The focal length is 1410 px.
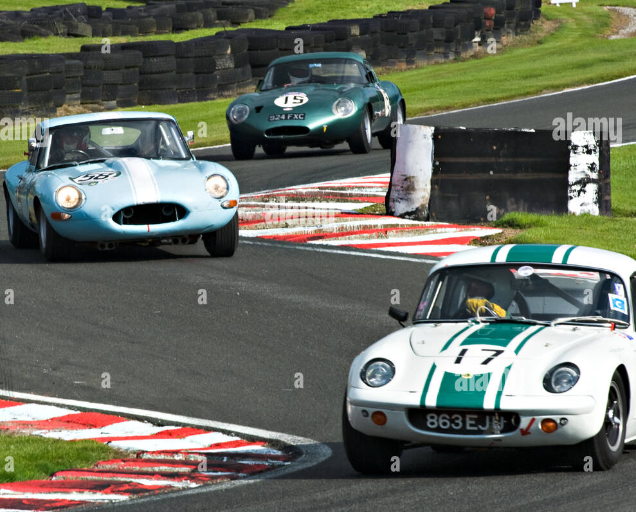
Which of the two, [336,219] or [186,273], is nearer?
[186,273]

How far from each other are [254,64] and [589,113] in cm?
636

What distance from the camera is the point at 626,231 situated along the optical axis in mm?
14893

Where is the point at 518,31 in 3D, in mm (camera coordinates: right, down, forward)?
(4554, -5087, 32113)

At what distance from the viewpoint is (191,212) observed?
40.9 ft

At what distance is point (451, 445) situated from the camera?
6861mm

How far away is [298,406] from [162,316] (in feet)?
8.32

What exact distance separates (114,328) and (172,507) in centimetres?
435

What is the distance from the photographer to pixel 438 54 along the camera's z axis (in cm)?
2955

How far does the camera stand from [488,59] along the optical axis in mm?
30124

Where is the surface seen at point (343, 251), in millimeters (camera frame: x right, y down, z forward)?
(253, -48, 13919)

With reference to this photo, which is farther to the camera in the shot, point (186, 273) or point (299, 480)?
point (186, 273)

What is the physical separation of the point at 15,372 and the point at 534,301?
362 centimetres

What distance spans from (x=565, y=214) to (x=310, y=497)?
9630mm

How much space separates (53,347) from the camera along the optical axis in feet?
32.8

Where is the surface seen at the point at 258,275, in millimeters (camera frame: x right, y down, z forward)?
(-522, 173, 12465)

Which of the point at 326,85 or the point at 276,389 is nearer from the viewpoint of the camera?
the point at 276,389

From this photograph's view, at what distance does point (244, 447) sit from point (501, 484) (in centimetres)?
172

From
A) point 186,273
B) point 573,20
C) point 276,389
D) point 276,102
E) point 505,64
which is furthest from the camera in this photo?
point 573,20

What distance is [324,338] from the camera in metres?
10.3

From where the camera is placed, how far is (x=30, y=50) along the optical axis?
27.8m

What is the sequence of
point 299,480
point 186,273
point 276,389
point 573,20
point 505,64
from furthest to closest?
point 573,20 → point 505,64 → point 186,273 → point 276,389 → point 299,480

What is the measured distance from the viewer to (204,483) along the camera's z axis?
700 cm
